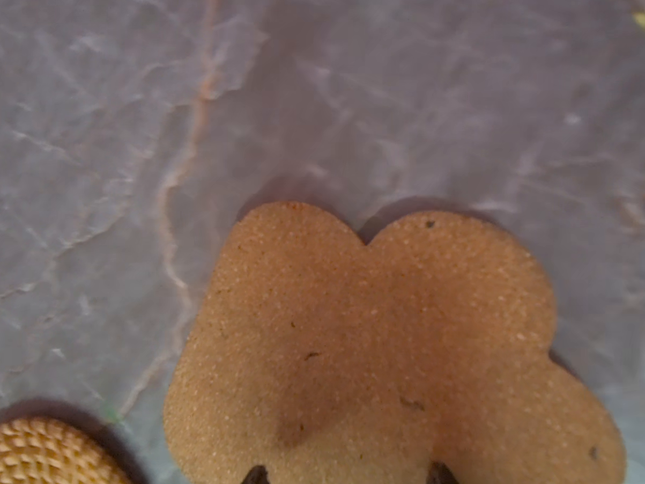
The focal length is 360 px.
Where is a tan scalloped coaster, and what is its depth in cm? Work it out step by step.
Pixel: (364, 360)
Edges: (164, 406), (607, 413)
Apparent span = sqrt((607 - 164)^2 + (413 - 406)^2) = 443 px
True span: about 12.7 cm
Distance = focal length * true span / apparent span = 360 * 12.7 / 443 = 10.3 cm
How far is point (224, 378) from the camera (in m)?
0.11
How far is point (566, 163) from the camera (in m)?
0.10
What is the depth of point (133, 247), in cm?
12.7
